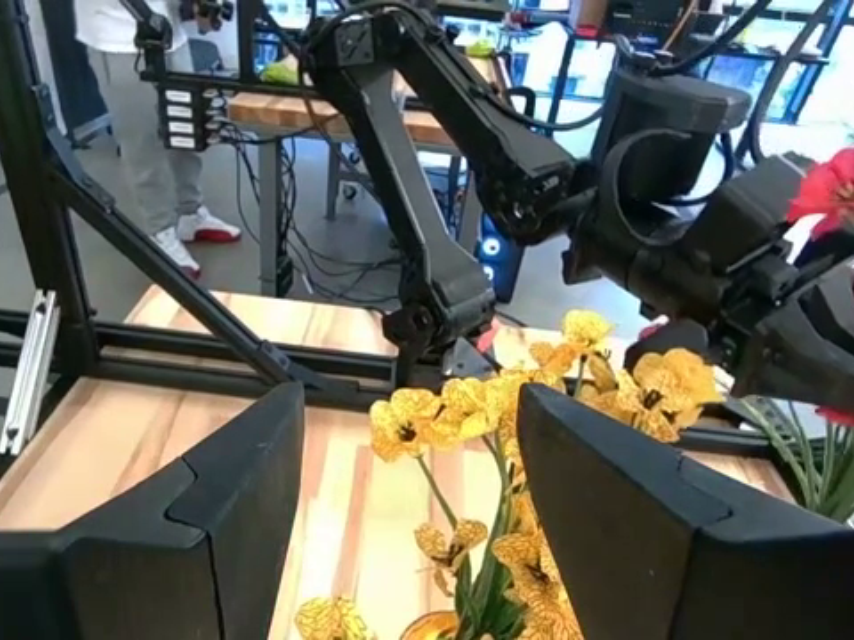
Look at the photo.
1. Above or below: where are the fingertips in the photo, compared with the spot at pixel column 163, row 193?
below
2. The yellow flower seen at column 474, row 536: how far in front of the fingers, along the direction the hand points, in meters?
0.071 meters
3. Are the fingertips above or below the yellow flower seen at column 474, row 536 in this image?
above
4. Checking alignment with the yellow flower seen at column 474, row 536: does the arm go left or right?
right
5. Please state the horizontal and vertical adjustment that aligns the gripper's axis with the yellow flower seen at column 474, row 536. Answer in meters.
right: 0.027 meters; down: 0.092 meters
